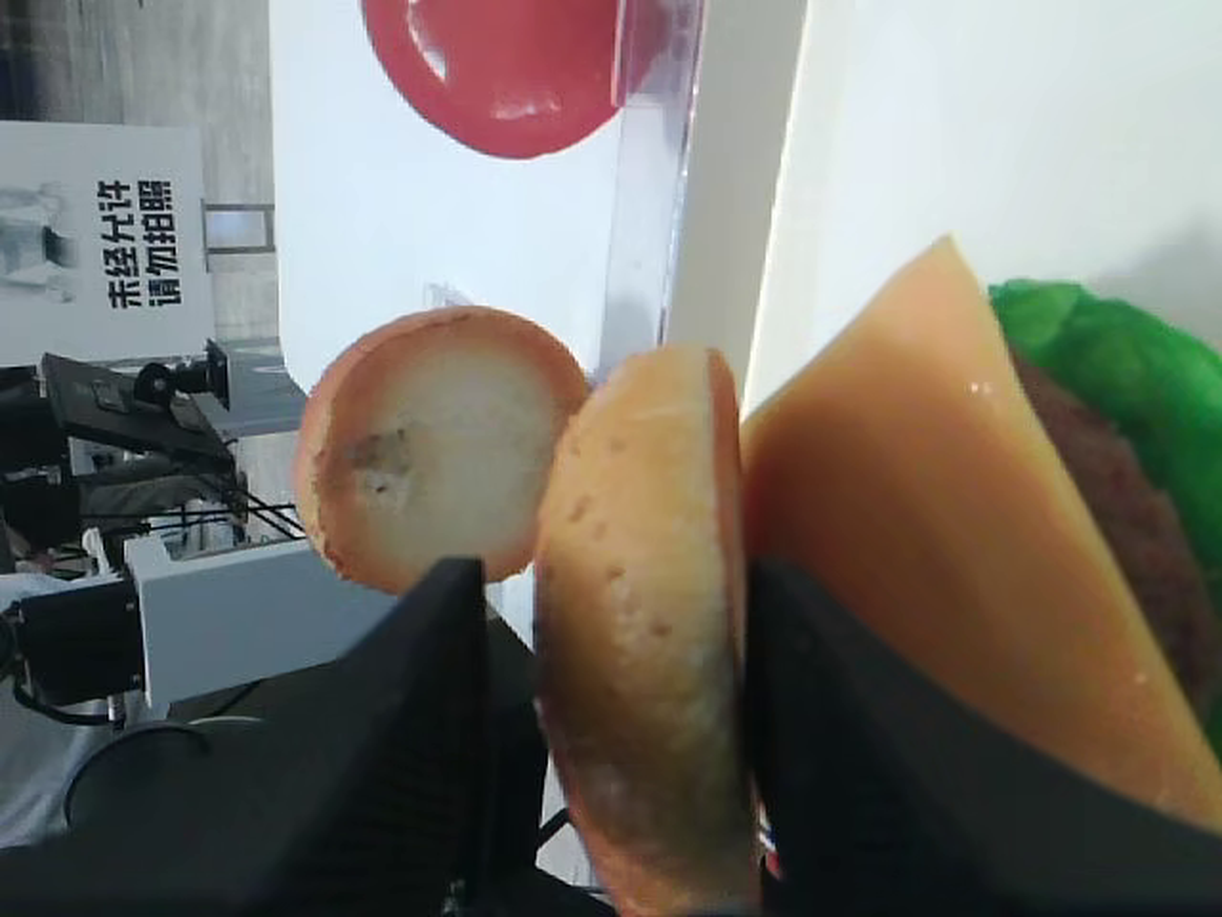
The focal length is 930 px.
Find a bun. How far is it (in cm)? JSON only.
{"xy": [434, 421], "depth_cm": 28.2}
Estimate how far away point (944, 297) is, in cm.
13.5
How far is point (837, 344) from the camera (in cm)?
15.5
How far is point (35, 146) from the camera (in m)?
2.478
